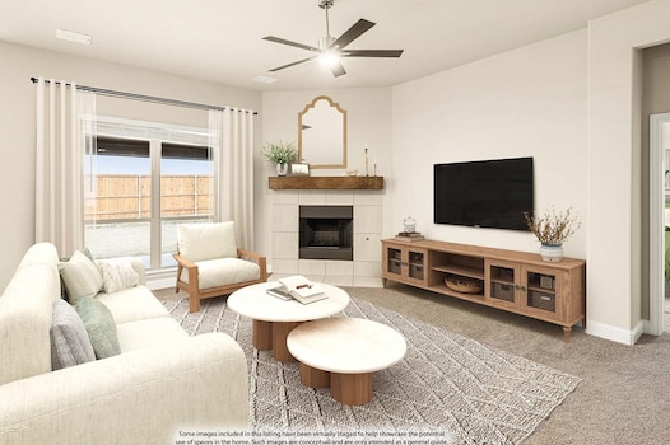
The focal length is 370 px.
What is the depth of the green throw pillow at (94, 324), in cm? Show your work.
Endpoints: (86, 296), (112, 356)
True size ≈ 28.5 cm
Size in the image = sqrt((112 - 86)^2 + (356 - 296)^2) = 65 px
Distance from the camera = focal length * true size / size in the image = 370 * 28.5 / 65 = 162.2 cm
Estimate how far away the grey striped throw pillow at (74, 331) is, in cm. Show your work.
Endpoints: (58, 298), (75, 365)
True size ≈ 24.6 cm
Size in the image = sqrt((75 - 58)^2 + (365 - 298)^2) = 69 px
Distance from the camera = focal length * true size / size in the image = 370 * 24.6 / 69 = 131.9 cm
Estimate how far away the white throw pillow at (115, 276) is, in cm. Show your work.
Endpoints: (102, 286), (139, 275)
True size ≈ 30.7 cm
Size in the image = sqrt((139 - 102)^2 + (286 - 275)^2) = 39 px
Distance from the camera = focal length * true size / size in the image = 370 * 30.7 / 39 = 291.3 cm
